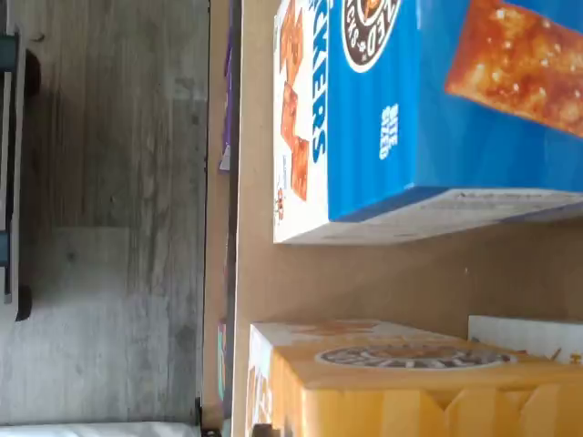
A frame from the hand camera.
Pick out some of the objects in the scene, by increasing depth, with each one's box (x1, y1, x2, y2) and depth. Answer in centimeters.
1. blue cracker box: [273, 0, 583, 244]; 13.6 cm
2. gray metal cart: [0, 18, 40, 323]; 71.9 cm

